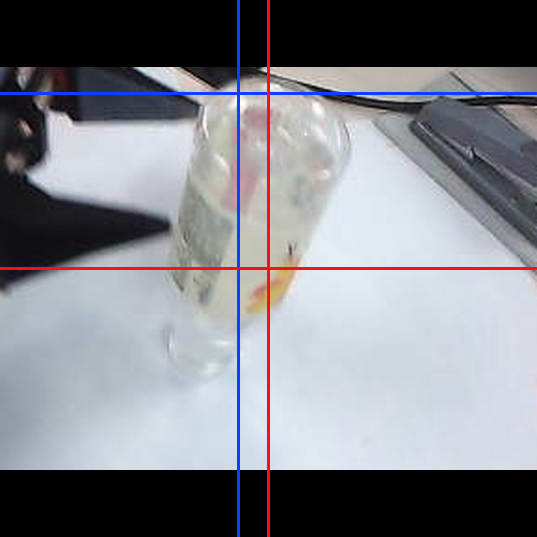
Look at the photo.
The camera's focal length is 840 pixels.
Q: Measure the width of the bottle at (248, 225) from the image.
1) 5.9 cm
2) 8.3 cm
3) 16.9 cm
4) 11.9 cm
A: 1) 5.9 cm
